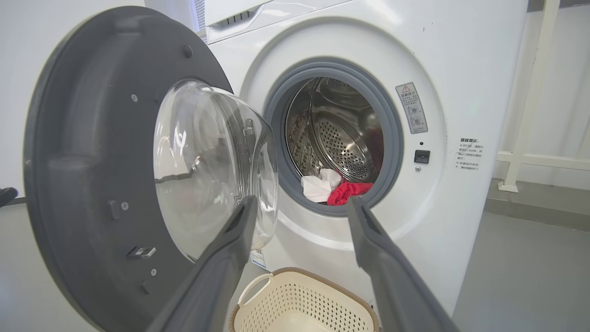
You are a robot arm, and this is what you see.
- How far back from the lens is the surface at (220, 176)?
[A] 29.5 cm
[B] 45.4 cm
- [A]
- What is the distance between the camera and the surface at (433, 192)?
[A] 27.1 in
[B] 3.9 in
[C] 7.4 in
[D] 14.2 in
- [D]
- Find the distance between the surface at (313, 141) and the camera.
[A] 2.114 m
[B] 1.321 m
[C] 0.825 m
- [C]
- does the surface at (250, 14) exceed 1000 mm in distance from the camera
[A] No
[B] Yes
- [A]
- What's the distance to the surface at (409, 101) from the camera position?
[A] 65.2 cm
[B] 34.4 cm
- [B]
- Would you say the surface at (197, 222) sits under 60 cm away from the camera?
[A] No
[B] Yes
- [B]
